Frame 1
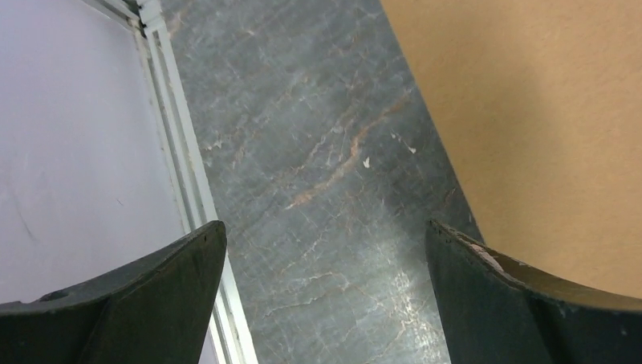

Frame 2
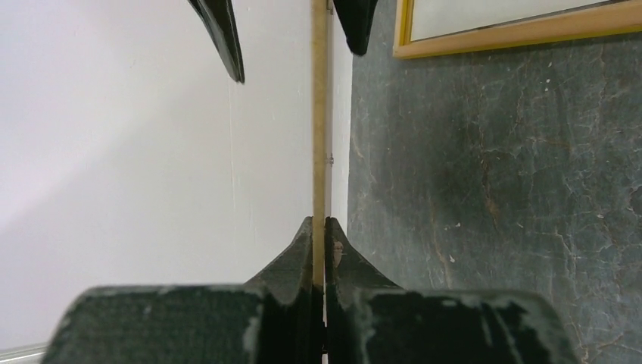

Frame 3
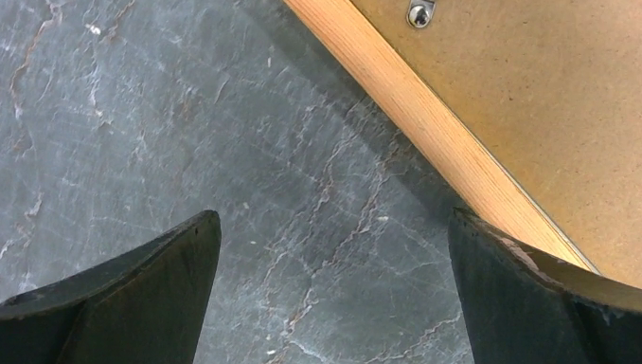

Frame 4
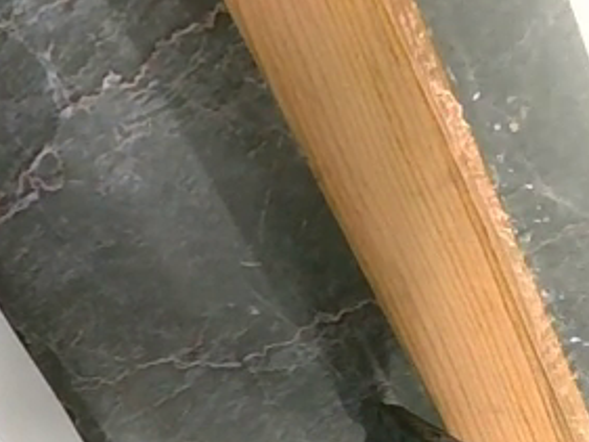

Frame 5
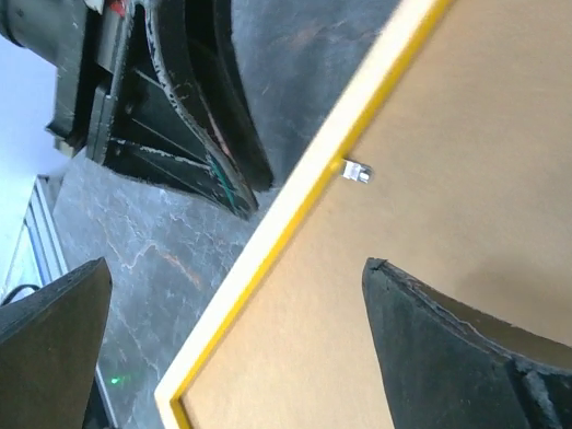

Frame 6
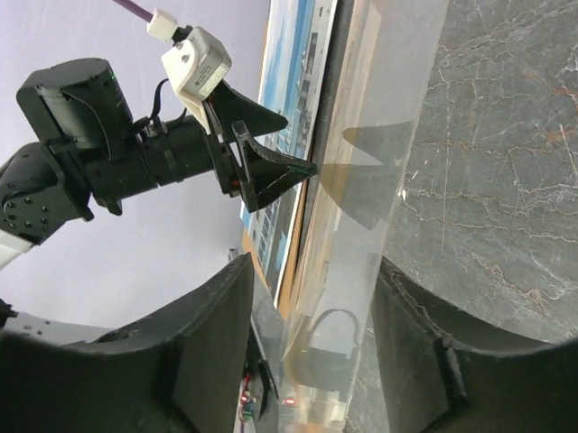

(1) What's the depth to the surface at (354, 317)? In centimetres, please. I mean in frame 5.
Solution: 20.8
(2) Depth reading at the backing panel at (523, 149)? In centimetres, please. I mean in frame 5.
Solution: 16.6
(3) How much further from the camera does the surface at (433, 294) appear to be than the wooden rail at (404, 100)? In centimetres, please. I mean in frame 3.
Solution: 2.9
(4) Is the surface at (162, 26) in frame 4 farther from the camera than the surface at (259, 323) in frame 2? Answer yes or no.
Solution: Yes
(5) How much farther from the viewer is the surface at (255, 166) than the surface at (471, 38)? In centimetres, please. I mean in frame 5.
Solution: 6.3
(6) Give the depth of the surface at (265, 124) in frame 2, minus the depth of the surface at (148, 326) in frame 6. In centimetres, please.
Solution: 56.3
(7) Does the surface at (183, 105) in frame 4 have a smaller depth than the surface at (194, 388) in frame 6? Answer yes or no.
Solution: No
